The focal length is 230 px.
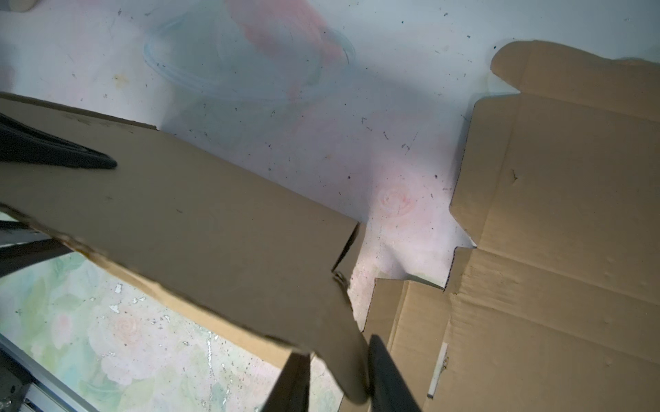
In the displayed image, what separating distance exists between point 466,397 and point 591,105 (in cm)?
31.0

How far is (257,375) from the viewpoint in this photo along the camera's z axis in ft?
0.911

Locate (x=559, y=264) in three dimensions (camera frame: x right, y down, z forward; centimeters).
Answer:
(23.0, 4.6, 23.8)

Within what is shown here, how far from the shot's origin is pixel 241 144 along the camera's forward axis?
284mm

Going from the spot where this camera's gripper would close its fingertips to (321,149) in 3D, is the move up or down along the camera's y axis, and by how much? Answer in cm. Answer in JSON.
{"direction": "up", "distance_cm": 12.2}

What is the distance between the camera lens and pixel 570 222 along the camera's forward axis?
237mm

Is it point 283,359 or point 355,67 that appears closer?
point 283,359

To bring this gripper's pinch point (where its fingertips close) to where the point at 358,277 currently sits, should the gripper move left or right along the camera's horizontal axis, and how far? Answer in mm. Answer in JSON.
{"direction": "right", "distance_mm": 27}

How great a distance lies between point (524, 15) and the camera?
0.813ft

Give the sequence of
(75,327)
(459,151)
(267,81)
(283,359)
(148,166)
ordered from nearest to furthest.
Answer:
1. (148,166)
2. (283,359)
3. (459,151)
4. (267,81)
5. (75,327)

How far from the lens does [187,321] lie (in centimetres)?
29.0

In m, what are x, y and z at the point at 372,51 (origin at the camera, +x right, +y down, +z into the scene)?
(0.042, -0.177, 0.267)

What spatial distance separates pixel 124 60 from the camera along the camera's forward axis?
12.09 inches

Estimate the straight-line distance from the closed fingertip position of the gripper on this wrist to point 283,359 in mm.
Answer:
166

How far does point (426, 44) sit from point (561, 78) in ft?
0.459

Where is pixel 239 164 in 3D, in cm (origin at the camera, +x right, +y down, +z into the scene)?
(-11.7, -5.8, 28.4)

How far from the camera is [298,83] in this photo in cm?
27.7

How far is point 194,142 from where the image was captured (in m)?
0.292

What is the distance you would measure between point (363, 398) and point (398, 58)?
0.974 ft

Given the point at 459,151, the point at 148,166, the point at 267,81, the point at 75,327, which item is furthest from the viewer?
the point at 75,327

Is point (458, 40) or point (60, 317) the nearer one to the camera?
point (458, 40)

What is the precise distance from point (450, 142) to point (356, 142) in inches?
4.02

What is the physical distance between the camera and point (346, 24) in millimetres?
271

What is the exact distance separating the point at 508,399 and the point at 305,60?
0.415m

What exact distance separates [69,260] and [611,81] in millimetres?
663

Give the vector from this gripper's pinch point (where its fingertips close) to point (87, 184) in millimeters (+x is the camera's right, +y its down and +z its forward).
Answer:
(-125, -66, 23)

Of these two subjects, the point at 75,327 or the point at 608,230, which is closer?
the point at 608,230
